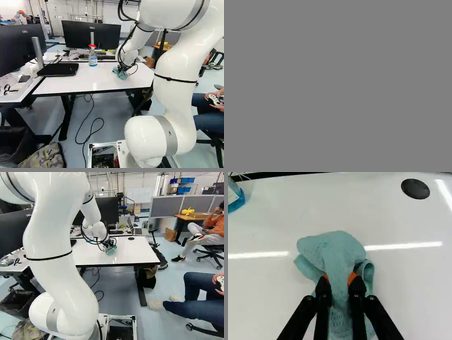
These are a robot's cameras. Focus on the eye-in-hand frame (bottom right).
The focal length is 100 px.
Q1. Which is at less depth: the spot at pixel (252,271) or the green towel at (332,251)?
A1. green towel at (332,251)

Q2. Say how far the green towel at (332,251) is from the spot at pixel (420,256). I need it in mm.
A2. 225

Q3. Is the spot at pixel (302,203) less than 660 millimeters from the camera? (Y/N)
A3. Y.

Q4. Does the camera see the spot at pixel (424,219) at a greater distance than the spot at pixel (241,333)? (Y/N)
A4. Y.

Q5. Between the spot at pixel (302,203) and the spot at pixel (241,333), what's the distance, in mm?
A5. 326

